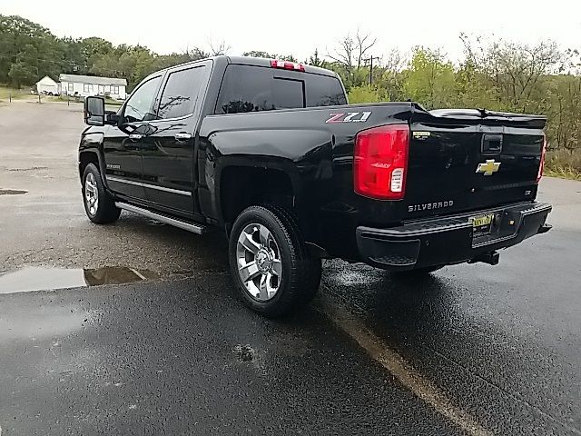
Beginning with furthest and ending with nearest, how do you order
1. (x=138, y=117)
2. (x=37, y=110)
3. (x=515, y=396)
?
(x=37, y=110)
(x=138, y=117)
(x=515, y=396)

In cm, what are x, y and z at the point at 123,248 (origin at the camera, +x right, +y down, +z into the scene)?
(-185, 34, 591)

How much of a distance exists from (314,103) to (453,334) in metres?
2.75

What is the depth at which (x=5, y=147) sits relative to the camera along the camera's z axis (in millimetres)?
20094

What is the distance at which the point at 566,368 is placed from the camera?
3369mm

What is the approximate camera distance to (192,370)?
3.21m

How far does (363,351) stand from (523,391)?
980 millimetres

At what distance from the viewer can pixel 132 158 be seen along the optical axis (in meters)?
5.89

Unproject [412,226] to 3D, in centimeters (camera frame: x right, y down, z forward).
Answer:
(75, 5, 329)

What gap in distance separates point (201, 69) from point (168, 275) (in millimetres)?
1945

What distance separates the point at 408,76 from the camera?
31.0m

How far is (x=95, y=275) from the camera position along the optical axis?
195 inches

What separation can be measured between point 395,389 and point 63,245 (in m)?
4.30

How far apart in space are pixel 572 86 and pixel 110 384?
18.1 meters

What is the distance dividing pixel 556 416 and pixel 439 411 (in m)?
0.61

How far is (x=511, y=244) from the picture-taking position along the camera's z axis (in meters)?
3.93

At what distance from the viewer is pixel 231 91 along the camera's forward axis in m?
4.80

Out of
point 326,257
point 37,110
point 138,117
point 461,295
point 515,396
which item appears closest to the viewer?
point 515,396

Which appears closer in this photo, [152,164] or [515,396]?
[515,396]

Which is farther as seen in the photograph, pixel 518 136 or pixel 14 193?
pixel 14 193

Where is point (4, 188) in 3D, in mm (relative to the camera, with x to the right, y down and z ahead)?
(-5401, -558, 10125)

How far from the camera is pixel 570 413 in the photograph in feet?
9.30

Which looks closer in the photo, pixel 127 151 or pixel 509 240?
pixel 509 240
